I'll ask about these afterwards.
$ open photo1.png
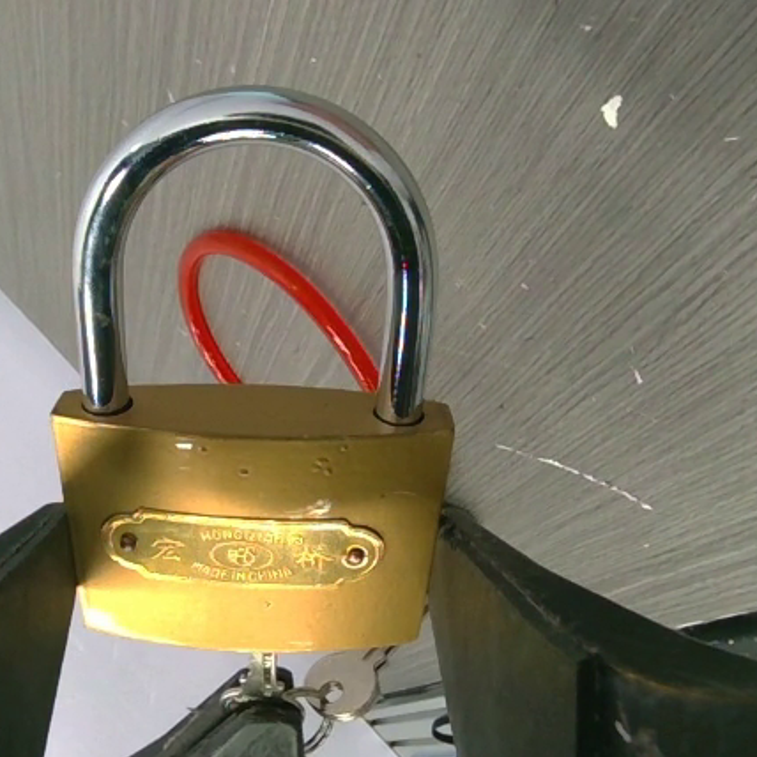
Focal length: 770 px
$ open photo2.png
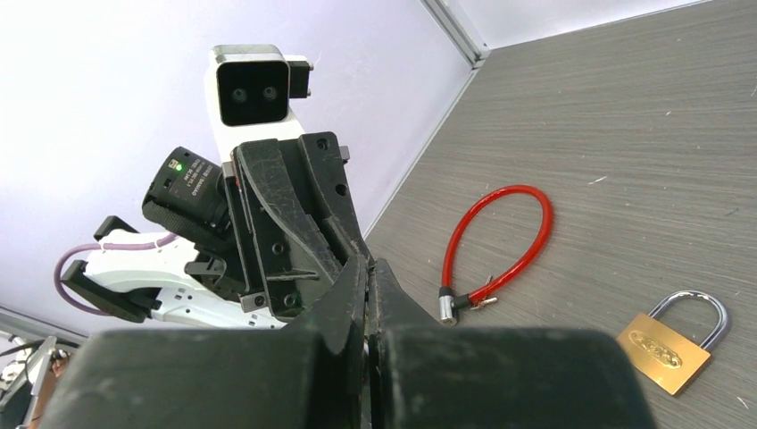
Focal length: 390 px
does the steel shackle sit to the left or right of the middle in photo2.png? right
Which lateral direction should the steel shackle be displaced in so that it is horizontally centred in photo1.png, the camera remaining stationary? right
